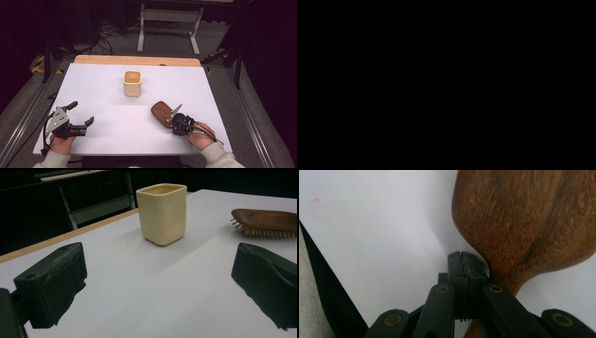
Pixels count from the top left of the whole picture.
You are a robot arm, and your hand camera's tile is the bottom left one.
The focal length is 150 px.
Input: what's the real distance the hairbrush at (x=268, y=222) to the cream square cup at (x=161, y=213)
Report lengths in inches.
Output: Roughly 8.8 in
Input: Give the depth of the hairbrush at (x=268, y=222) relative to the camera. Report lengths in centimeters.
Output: Roughly 30.9 cm
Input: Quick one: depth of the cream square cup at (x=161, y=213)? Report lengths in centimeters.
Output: Roughly 28.1 cm
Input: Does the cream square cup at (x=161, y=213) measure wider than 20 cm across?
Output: No
